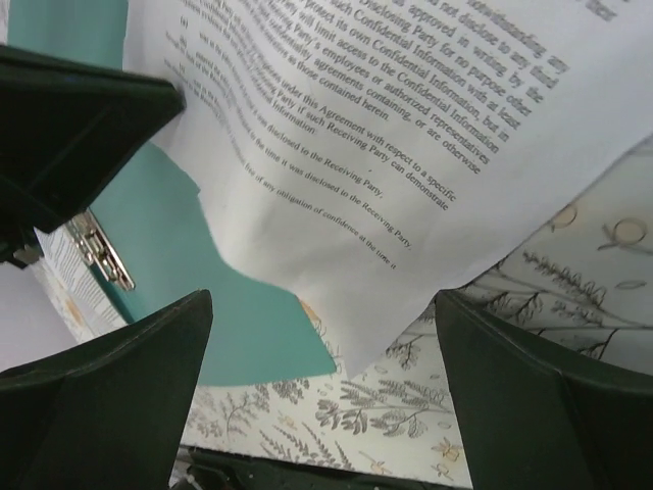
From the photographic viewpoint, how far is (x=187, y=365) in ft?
0.403

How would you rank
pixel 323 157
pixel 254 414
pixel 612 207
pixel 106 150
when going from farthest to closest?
pixel 254 414
pixel 106 150
pixel 323 157
pixel 612 207

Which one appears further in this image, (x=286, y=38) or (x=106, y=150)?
(x=106, y=150)

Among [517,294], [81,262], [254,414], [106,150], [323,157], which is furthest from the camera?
[81,262]

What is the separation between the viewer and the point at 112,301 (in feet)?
1.396

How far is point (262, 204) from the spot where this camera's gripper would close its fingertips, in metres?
0.059

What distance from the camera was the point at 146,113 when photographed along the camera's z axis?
0.607ft

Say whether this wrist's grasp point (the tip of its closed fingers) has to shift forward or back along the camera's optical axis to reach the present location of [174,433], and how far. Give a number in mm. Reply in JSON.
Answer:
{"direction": "back", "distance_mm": 35}

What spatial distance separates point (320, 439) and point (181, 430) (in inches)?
6.39

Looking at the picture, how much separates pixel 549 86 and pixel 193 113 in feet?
0.520

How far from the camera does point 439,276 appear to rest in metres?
0.147

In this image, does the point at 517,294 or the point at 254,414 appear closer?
the point at 517,294

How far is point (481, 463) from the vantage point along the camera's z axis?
105 mm

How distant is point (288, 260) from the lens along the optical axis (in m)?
0.196

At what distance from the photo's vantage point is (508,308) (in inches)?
5.29

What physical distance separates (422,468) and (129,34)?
26.8 cm

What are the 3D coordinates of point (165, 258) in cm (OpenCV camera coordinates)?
(-11.7, 0.7, 29.1)

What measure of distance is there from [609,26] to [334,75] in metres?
0.079

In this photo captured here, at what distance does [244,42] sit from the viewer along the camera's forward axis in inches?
6.21

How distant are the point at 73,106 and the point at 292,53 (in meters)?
0.093

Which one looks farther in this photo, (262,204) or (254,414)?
(254,414)

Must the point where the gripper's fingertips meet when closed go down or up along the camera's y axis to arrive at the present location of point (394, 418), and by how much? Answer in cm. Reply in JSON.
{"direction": "down", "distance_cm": 6.5}

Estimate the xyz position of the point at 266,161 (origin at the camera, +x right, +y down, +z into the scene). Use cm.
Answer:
(-2.6, -3.7, 17.1)

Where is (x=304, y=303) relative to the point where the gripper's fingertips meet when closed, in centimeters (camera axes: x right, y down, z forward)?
(-1.0, 0.9, 5.7)

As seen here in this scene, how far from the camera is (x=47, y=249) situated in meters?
0.530

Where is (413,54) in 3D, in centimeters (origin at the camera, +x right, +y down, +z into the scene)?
(2.6, -5.8, 11.8)

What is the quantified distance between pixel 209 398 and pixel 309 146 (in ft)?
0.944
